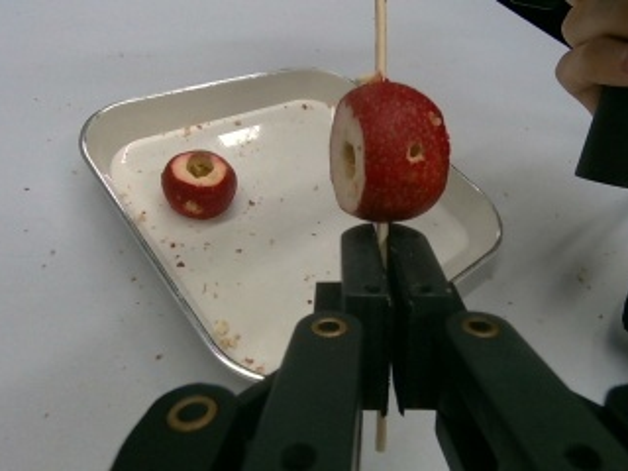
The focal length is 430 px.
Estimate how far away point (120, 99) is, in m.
0.217
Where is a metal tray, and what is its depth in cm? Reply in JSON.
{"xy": [242, 261], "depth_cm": 17.0}
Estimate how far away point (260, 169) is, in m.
0.206
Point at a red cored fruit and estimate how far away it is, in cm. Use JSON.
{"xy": [199, 173], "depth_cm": 17.5}
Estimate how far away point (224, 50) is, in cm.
27.1
